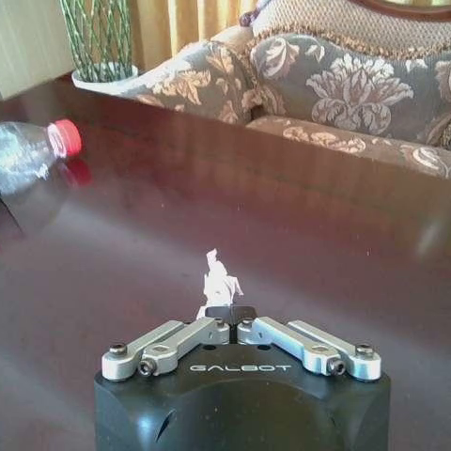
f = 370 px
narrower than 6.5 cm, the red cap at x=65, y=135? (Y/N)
Y

